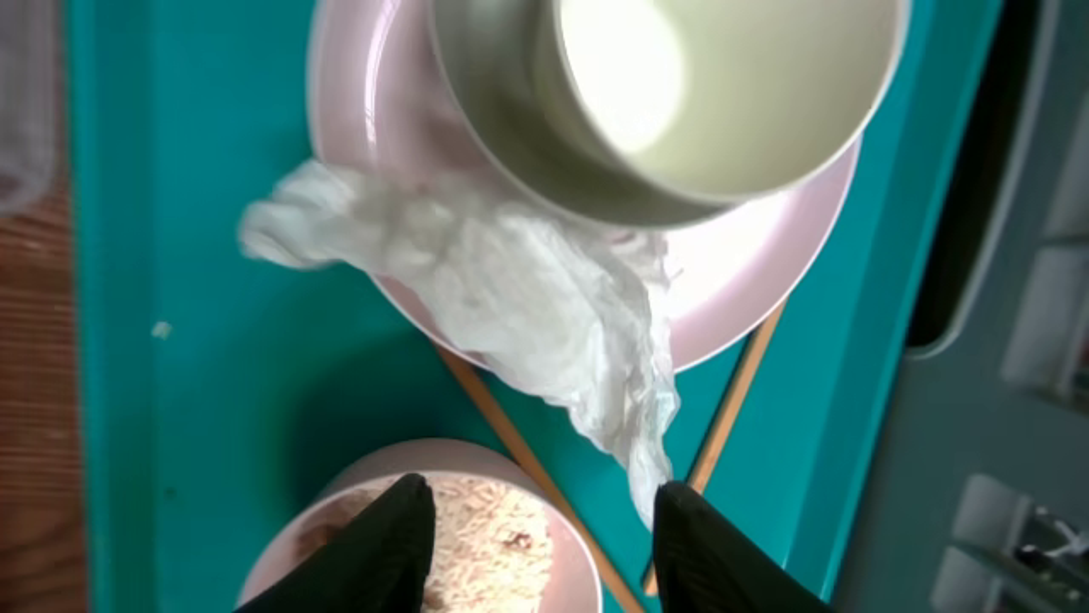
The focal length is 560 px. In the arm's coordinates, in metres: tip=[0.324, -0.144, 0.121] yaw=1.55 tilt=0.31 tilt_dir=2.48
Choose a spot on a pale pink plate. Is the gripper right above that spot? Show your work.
Pale pink plate: at (387, 126)
Spot straight below the gripper: (498, 374)
Offset right in the image ~ -0.032 m
Offset up in the image ~ 0.073 m
Image right, in the arm's axes = (cos(yaw), sin(yaw)) = (cos(1.55), sin(1.55)) = (0.021, 1.000)
Image up, in the arm's axes = (-sin(yaw), cos(yaw)) = (-1.000, 0.021)
Move = offset right * image right + offset up * image up = -0.032 * (0.021, 1.000) + 0.073 * (-1.000, 0.021) = (-0.074, -0.030) m
Target = tip + move = (0.324, -0.144) + (-0.074, -0.030) = (0.250, -0.174) m
Length of the move = sqrt((-0.074)**2 + (-0.030)**2) = 0.080 m
Lined up (within 0.02 m)? 0.080 >= 0.02, so no
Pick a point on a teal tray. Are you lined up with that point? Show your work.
Teal tray: at (293, 377)
Spot straight below the gripper: (498, 374)
Offset right in the image ~ -0.071 m
Offset up in the image ~ -0.015 m
Image right, in the arm's axes = (cos(yaw), sin(yaw)) = (cos(1.55), sin(1.55)) = (0.021, 1.000)
Image up, in the arm's axes = (-sin(yaw), cos(yaw)) = (-1.000, 0.021)
Move = offset right * image right + offset up * image up = -0.071 * (0.021, 1.000) + (-0.015) * (-1.000, 0.021) = (0.014, -0.071) m
Target = tip + move = (0.324, -0.144) + (0.014, -0.071) = (0.338, -0.215) m
Length of the move = sqrt(0.014**2 + (-0.071)**2) = 0.072 m
Lined up (within 0.02 m)? 0.072 >= 0.02, so no
